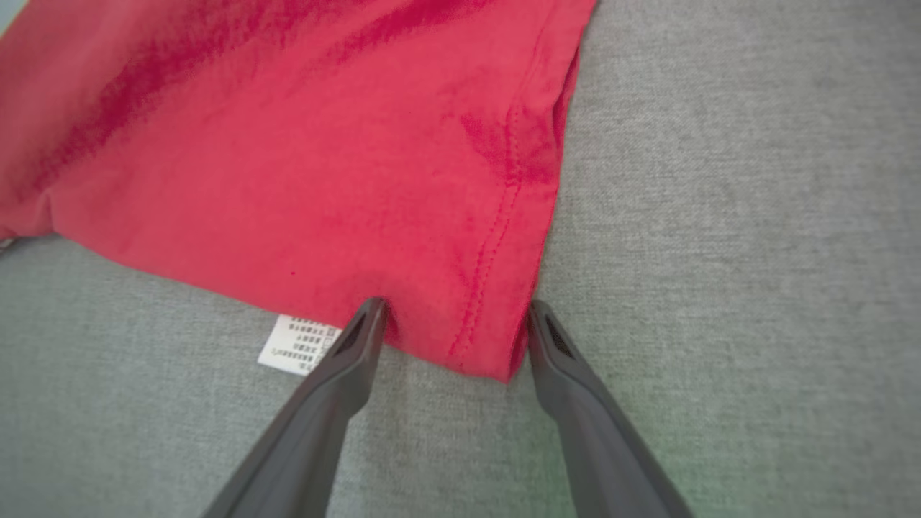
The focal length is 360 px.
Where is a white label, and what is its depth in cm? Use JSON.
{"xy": [294, 344], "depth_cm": 11.3}
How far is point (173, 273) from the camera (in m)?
0.131
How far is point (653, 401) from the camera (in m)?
0.086
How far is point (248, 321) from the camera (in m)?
0.121
